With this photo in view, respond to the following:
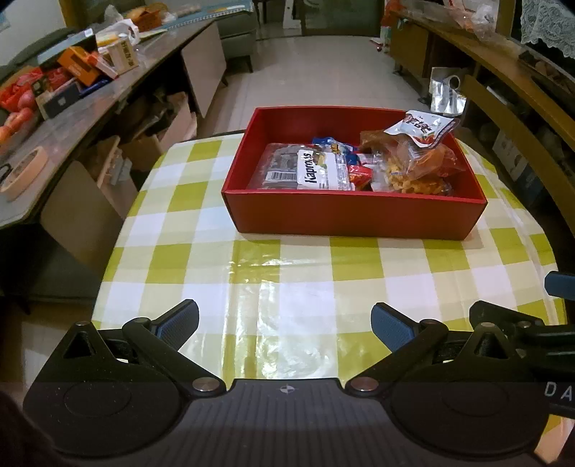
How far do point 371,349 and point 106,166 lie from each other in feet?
1.666

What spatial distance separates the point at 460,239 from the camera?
27.8 cm

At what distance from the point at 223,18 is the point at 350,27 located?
56.48 inches

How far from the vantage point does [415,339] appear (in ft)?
0.261

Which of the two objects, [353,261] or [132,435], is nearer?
[132,435]

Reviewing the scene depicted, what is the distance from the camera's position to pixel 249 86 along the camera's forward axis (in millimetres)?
1183

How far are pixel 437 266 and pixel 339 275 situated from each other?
0.371 feet

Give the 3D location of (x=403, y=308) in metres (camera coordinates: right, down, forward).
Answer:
(0.117, 0.065, 0.247)

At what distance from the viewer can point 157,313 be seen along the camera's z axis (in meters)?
0.270

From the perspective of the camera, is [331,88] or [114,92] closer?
[114,92]

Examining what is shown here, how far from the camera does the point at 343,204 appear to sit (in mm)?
257

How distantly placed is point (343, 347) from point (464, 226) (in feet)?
0.628

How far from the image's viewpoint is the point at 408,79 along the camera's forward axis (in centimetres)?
114.6

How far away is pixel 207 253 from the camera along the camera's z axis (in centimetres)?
30.8

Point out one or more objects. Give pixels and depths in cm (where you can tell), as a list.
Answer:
- checked tablecloth [201,230]: 32.9 cm
- red box [354,216]: 26.9 cm
- clear Kapross packet [306,172]
- white sachet [421,128]: 26.3 cm

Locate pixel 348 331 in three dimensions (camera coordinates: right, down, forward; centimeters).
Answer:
(5.9, 8.3, 24.3)

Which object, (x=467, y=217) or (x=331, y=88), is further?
(x=331, y=88)

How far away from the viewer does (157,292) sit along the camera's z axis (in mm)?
285
